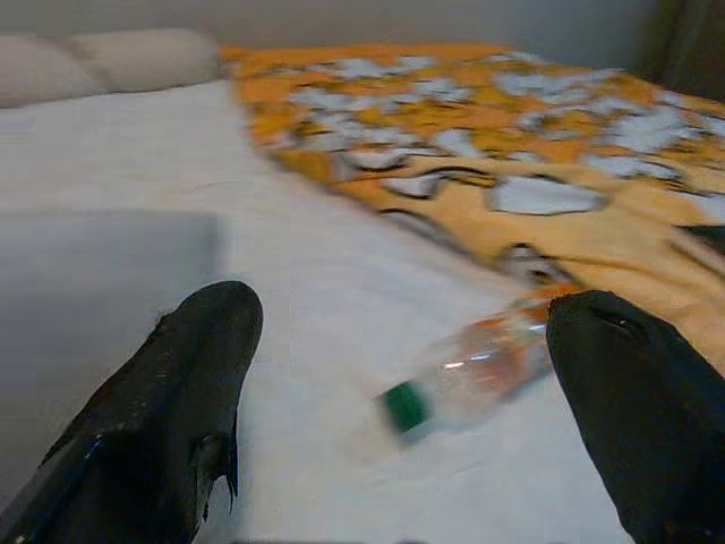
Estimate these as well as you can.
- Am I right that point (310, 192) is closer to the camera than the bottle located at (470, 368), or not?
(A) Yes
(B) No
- B
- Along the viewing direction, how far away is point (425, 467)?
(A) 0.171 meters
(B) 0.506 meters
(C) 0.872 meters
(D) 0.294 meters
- D
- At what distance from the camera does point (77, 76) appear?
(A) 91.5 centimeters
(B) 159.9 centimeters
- A
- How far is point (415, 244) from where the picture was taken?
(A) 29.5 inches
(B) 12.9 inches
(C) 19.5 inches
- C
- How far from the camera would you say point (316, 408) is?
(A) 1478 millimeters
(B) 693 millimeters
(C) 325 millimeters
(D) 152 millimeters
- C
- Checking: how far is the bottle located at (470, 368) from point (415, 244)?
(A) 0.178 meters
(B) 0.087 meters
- A
